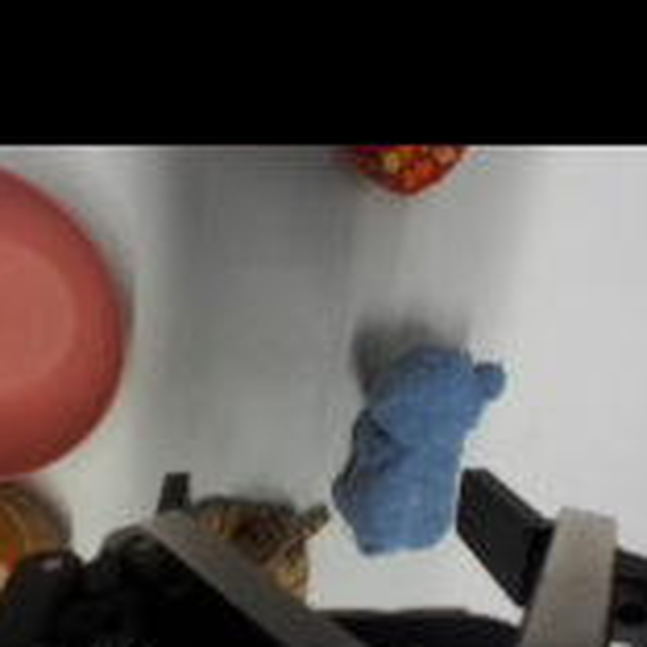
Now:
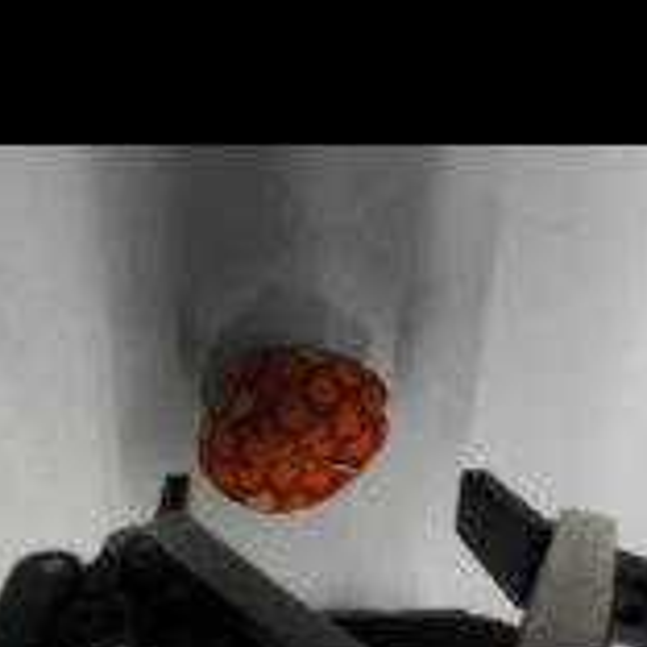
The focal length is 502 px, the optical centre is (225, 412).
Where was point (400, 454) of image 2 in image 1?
[465, 185]
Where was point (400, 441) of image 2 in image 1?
[466, 174]
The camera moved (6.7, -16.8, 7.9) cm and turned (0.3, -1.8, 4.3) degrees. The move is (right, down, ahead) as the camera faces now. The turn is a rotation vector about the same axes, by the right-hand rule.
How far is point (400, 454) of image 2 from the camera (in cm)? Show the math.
Match in image 1: (465, 185)
Lens distortion: small
With the camera's turn undone = (465, 185) rotated by (-0.3, 1.8, -4.3) degrees = (466, 167)
Parallax in y = 167 - 454 = -287 px
Pixels from centre = 167 - 412 = -245 px
Depth = (focal length · move down - pixels from centre · move ahead) / parallax = (502 · (-16.8) - (-245) · 7.9) / (-287) = (-8433.6 - (-1935.5)) / (-287) = -6498.1 / (-287) = 22.6 cm
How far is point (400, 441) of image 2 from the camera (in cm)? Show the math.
Match in image 1: (466, 174)
Lens distortion: small
With the camera's turn undone = (466, 174) rotated by (-0.3, 1.8, -4.3) degrees = (466, 155)
Parallax in y = 155 - 441 = -286 px
Pixels from centre = 155 - 412 = -257 px
Depth = (focal length · move down - pixels from centre · move ahead) / parallax = (502 · (-16.8) - (-257) · 7.9) / (-286) = (-8433.6 - (-2030.3)) / (-286) = -6403.3 / (-286) = 22.4 cm
